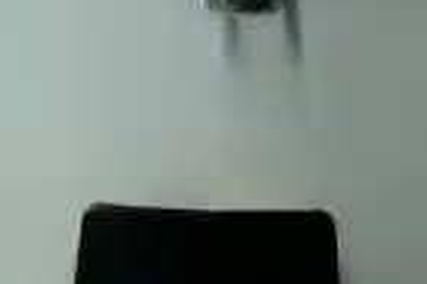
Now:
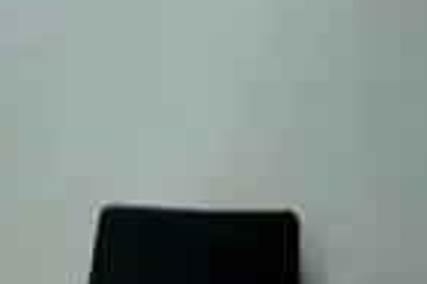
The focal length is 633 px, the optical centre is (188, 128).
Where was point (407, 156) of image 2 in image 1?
out of view
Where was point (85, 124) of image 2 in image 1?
out of view
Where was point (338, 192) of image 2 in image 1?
out of view
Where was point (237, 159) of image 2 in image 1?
out of view
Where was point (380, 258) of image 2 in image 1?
out of view
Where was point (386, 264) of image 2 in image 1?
out of view
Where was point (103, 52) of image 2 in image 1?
out of view
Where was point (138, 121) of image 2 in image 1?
out of view
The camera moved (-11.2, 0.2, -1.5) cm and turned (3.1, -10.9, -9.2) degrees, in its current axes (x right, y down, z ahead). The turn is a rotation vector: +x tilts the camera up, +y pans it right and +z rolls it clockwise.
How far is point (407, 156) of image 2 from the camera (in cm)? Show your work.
Same point in image 1: out of view, so can't triangulate
Depth ≈ 18.3 cm
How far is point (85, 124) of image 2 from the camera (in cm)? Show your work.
Same point in image 1: out of view, so can't triangulate
Depth ≈ 20.1 cm
